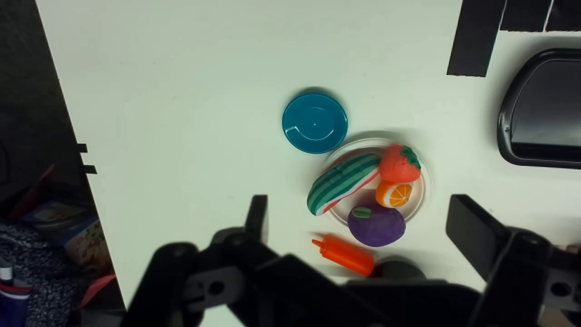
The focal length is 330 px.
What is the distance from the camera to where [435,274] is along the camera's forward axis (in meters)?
0.61

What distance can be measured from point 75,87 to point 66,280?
62.0cm

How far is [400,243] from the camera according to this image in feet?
1.94

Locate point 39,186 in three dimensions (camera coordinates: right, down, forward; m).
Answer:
(-0.855, 0.074, 1.126)

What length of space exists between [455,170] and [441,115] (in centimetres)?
9.6

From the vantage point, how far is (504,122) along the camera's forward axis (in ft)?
1.47

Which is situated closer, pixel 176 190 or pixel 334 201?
pixel 334 201

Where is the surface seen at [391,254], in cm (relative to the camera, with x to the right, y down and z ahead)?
(18.0, 16.2, 60.4)

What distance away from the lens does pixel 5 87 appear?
144.5 cm

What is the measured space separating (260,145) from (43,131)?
4.758 feet

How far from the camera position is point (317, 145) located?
0.53 m

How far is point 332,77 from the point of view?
0.48 m

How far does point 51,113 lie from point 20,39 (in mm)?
309

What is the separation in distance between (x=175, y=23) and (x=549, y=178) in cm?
60.0

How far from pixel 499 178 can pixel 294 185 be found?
32.2 cm

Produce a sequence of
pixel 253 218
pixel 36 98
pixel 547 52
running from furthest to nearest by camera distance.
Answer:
pixel 36 98 > pixel 547 52 > pixel 253 218

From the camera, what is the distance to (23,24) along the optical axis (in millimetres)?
1315

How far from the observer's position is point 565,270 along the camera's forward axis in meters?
0.11

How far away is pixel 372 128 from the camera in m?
0.51

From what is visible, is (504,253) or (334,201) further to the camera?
(334,201)

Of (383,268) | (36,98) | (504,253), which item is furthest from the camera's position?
(36,98)

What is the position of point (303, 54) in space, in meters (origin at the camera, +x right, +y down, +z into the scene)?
(0.016, -0.157, 0.475)
